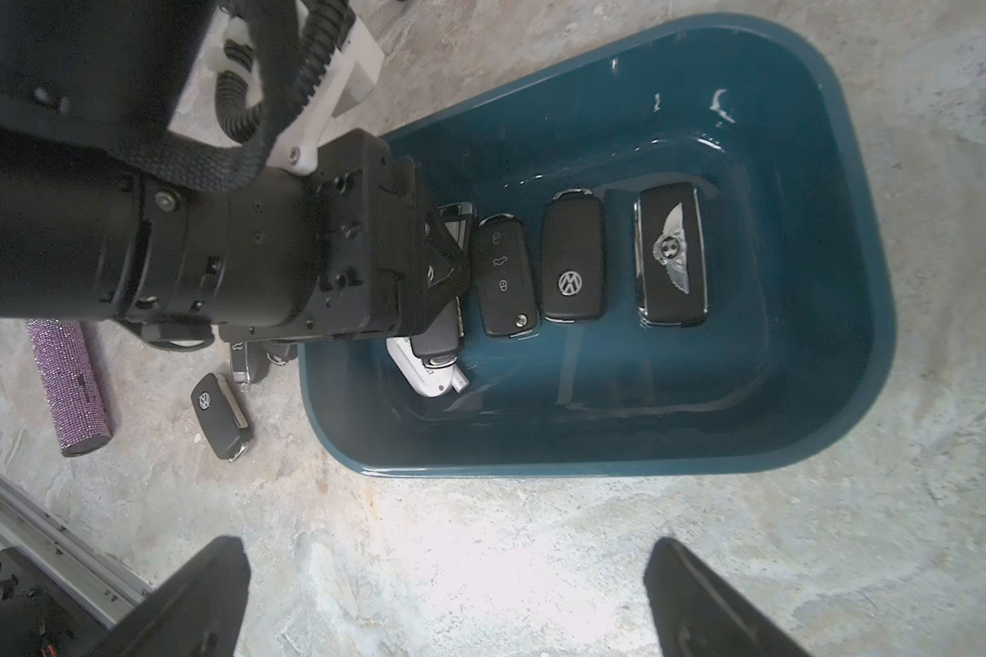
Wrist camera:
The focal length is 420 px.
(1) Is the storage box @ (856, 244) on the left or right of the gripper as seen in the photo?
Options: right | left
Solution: right
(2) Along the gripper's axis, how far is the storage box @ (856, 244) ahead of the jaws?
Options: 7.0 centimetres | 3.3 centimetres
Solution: 7.0 centimetres
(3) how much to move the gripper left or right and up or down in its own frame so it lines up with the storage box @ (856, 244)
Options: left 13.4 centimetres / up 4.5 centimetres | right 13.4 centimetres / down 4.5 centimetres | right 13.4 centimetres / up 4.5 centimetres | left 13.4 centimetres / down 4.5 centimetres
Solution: right 13.4 centimetres / up 4.5 centimetres
